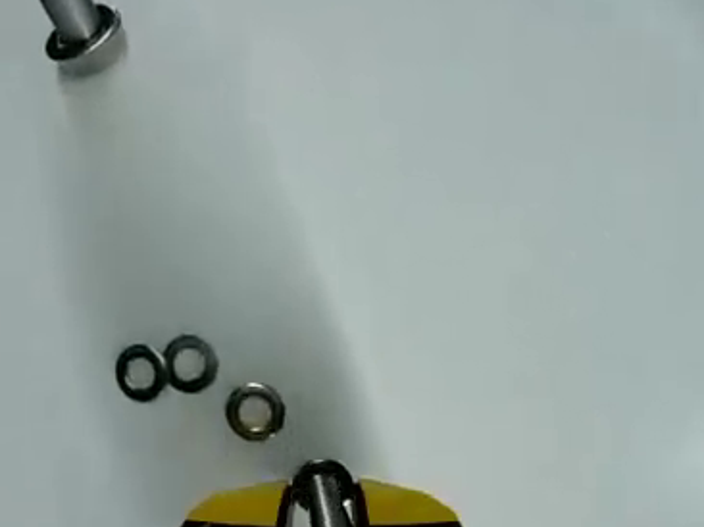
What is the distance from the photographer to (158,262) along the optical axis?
0.129 m

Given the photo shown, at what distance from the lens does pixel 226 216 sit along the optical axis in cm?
13.7

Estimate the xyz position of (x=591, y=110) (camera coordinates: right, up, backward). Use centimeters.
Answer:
(13.3, 8.6, -18.5)

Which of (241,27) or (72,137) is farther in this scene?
(241,27)

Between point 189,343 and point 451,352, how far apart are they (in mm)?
90

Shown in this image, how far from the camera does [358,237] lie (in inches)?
5.63

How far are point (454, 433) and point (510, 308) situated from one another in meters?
0.051

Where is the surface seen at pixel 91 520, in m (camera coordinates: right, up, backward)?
(-0.092, -0.091, -0.102)

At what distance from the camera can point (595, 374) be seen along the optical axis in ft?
0.489

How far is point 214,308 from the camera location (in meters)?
0.129

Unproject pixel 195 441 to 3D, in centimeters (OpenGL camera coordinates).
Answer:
(-5.1, -5.8, -11.7)

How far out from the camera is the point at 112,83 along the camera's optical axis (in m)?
0.142

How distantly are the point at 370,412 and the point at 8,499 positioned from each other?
5.86 inches

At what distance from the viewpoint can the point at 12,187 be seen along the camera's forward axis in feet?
0.408

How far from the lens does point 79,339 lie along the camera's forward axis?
11.7cm

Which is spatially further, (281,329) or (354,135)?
(354,135)

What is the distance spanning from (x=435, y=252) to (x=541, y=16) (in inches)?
7.23

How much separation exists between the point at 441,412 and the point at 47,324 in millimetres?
147

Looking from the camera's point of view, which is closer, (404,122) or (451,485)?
(451,485)

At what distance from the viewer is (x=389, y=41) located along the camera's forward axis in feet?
0.553

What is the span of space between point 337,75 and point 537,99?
100 millimetres
